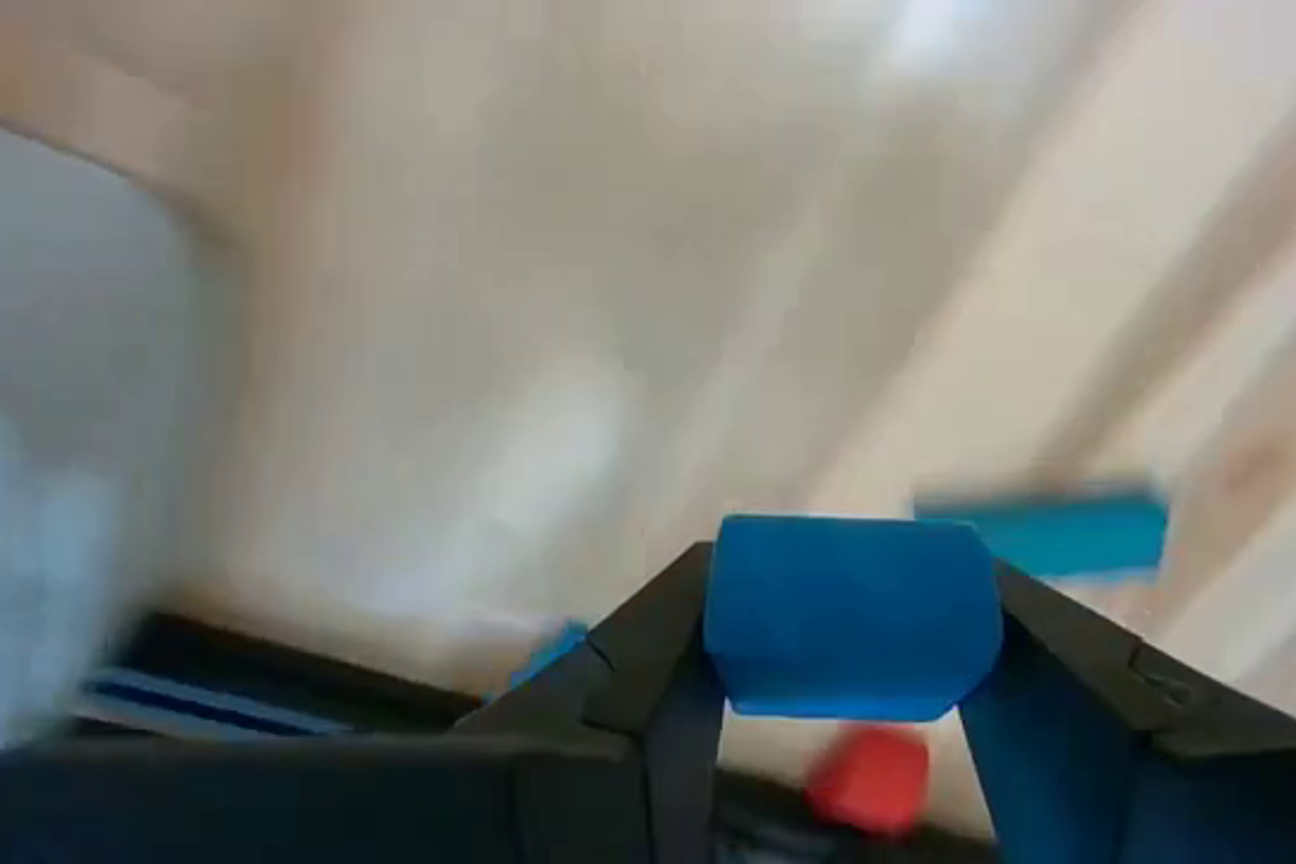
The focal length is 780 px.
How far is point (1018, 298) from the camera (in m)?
0.201
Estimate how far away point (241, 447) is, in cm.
20.5
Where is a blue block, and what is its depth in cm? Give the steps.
Pixel: (850, 618)
Opposite edges: (704, 613), (999, 625)
Apparent size = sqrt((999 - 704)^2 + (625 - 613)^2) = 295 px
Physical size: about 3.0 cm
Depth = focal length * physical size / apparent size = 780 * 3.0 / 295 = 7.9 cm
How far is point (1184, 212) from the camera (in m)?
0.193
